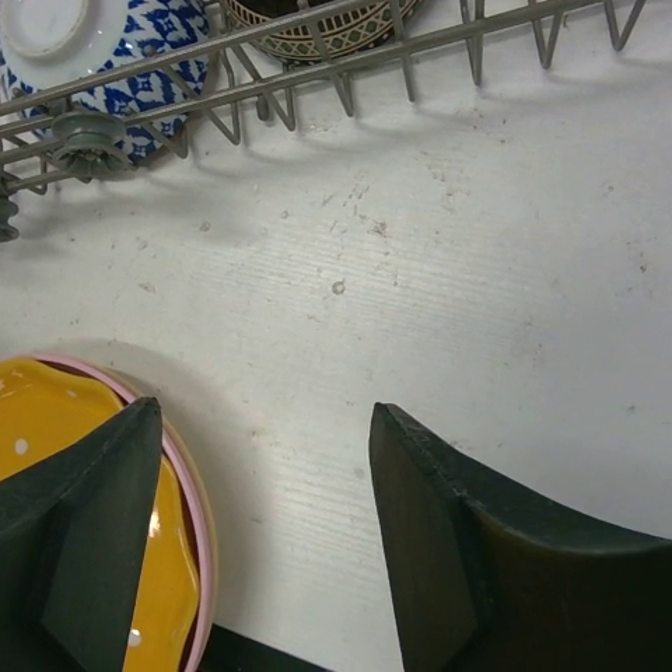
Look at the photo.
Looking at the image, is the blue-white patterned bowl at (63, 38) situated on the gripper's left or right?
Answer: left
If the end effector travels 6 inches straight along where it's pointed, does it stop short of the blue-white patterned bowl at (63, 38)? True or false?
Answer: true
